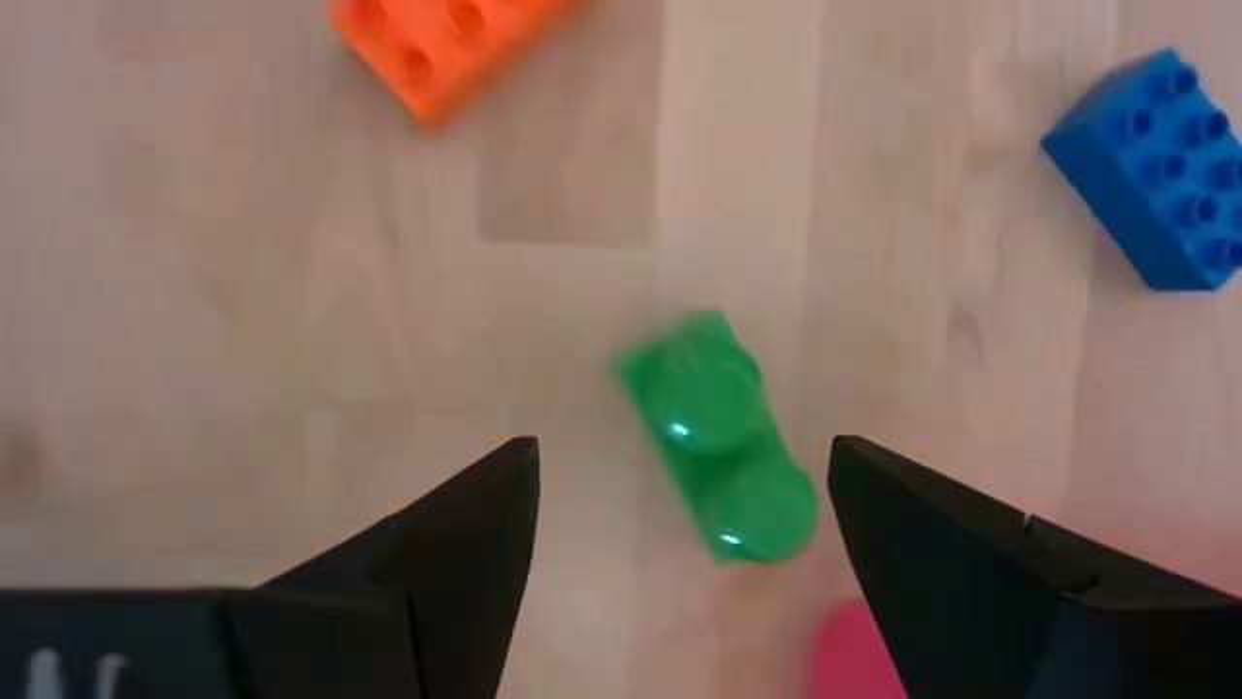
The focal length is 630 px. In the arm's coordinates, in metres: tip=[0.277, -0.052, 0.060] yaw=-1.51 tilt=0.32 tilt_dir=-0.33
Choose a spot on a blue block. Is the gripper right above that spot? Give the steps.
Blue block: at (1159, 166)
Spot straight below the gripper: (645, 417)
Error right in the picture ~ 0.144 m
Error up in the picture ~ 0.065 m
Picture right, in the arm's axes = (cos(yaw), sin(yaw)) = (cos(-1.51), sin(-1.51)) = (0.061, -0.998)
Picture up, in the arm's axes = (-sin(yaw), cos(yaw)) = (0.998, 0.061)
Move = error right * picture right + error up * picture up = 0.144 * (0.061, -0.998) + 0.065 * (0.998, 0.061) = (0.074, -0.140) m
Goal = tip + move = (0.277, -0.052) + (0.074, -0.140) = (0.351, -0.192) m
Length of the move = sqrt(0.074**2 + (-0.140)**2) = 0.158 m
Lined up (within 0.02 m)? 0.158 >= 0.02, so no
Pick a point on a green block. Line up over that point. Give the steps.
Green block: at (713, 461)
Spot straight below the gripper: (645, 417)
Error right in the picture ~ 0.015 m
Error up in the picture ~ -0.010 m
Picture right, in the arm's axes = (cos(yaw), sin(yaw)) = (cos(-1.51), sin(-1.51)) = (0.061, -0.998)
Picture up, in the arm's axes = (-sin(yaw), cos(yaw)) = (0.998, 0.061)
Move = error right * picture right + error up * picture up = 0.015 * (0.061, -0.998) + (-0.010) * (0.998, 0.061) = (-0.009, -0.016) m
Goal = tip + move = (0.277, -0.052) + (-0.009, -0.016) = (0.268, -0.068) m
Length of the move = sqrt((-0.009)**2 + (-0.016)**2) = 0.018 m
Already lined up (within 0.02 m)? 0.018 < 0.02, so yes
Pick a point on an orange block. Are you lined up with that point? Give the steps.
Orange block: at (451, 39)
Spot straight below the gripper: (645, 417)
Error right in the picture ~ -0.046 m
Error up in the picture ~ 0.089 m
Picture right, in the arm's axes = (cos(yaw), sin(yaw)) = (cos(-1.51), sin(-1.51)) = (0.061, -0.998)
Picture up, in the arm's axes = (-sin(yaw), cos(yaw)) = (0.998, 0.061)
Move = error right * picture right + error up * picture up = -0.046 * (0.061, -0.998) + 0.089 * (0.998, 0.061) = (0.086, 0.051) m
Goal = tip + move = (0.277, -0.052) + (0.086, 0.051) = (0.363, -0.001) m
Length of the move = sqrt(0.086**2 + 0.051**2) = 0.100 m
Lined up (within 0.02 m)? 0.100 >= 0.02, so no
